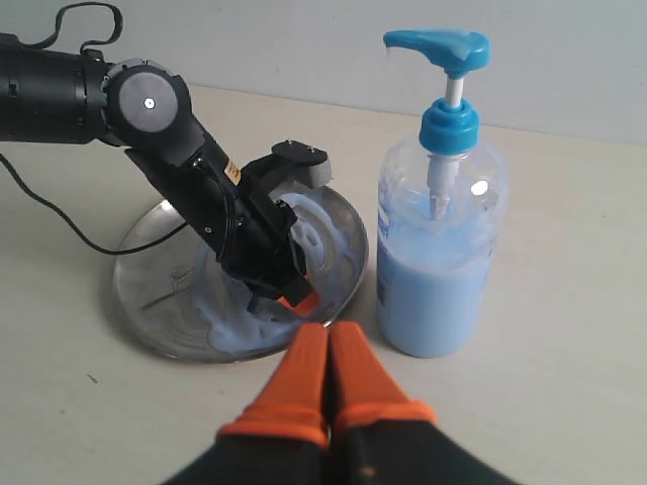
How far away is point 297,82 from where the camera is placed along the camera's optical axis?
718 mm

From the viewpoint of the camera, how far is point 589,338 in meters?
0.425

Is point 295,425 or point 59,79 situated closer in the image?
point 295,425

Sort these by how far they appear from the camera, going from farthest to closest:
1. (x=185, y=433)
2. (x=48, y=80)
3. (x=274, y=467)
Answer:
(x=185, y=433) → (x=48, y=80) → (x=274, y=467)

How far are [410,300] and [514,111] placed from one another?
37.1 cm

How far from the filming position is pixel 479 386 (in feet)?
1.323

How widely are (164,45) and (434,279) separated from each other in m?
0.602

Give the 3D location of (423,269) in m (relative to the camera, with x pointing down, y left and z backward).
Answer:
(0.032, -0.070, -0.346)

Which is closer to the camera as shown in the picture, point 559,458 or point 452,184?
point 452,184

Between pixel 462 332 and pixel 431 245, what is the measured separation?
0.114 metres

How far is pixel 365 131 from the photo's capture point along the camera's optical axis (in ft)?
2.199

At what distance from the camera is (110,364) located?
44.4 cm

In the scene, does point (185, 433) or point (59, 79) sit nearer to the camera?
point (59, 79)

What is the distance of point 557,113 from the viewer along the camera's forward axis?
614 mm

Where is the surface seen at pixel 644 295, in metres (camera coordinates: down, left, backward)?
(0.065, -0.290, -0.453)

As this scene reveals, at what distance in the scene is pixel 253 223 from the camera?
15.66 inches

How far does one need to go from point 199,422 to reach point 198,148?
21.7 centimetres

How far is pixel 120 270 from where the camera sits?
19.82 inches

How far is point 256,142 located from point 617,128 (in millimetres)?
445

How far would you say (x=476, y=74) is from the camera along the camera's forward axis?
61.5 centimetres

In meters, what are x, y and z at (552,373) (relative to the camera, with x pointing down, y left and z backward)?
(0.122, -0.187, -0.407)

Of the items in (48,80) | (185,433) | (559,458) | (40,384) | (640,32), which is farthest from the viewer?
(640,32)

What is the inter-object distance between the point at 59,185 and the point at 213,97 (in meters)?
0.254
